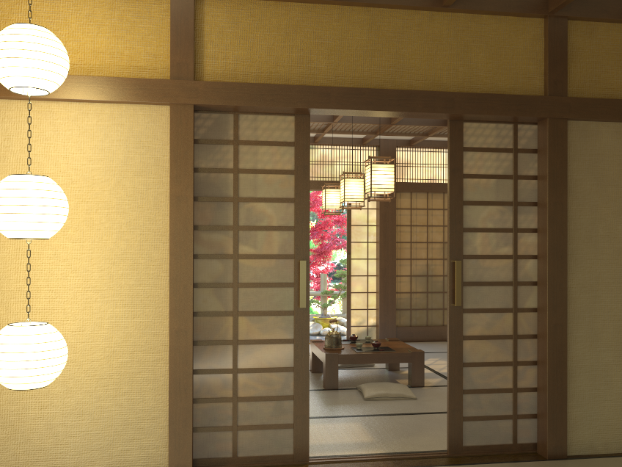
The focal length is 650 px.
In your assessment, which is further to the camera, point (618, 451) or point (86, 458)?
point (618, 451)

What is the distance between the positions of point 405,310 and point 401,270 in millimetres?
605

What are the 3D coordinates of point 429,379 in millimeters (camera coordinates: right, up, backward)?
(1237, -1529, -6750)

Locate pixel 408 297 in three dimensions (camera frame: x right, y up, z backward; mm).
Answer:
(1450, -947, -9666)

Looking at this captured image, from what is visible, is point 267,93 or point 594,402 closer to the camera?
point 267,93

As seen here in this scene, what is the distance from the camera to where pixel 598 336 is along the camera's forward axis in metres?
4.33

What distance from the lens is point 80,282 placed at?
3.85 m

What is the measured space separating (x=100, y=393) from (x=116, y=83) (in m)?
1.83

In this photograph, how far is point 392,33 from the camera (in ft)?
13.7

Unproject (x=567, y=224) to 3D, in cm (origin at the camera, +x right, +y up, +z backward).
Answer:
(169, 6, -426)

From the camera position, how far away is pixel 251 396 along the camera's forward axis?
411 centimetres

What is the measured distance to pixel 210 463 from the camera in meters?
4.05

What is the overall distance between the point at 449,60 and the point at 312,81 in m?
0.92

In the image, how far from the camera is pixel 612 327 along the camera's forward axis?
171 inches

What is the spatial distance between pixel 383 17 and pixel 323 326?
786 centimetres

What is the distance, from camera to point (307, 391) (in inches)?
163

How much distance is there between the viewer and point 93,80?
382 centimetres

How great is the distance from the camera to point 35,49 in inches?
120

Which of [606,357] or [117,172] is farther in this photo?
[606,357]

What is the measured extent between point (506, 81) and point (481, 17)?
440mm

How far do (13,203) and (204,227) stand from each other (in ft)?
4.25
